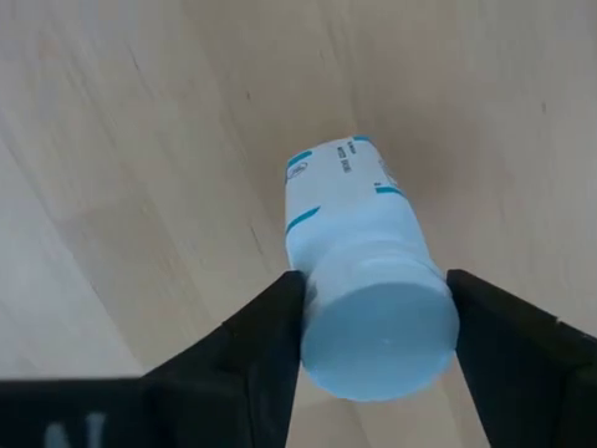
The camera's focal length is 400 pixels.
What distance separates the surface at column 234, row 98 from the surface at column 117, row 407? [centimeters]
14.2 cm.
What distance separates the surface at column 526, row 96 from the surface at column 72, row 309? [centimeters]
22.5 cm.
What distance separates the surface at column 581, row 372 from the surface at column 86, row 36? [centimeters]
18.8 cm.
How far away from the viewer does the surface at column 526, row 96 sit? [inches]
5.7 in.
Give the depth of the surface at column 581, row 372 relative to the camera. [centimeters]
5.3 cm.
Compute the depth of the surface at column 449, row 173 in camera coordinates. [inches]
6.3 in.
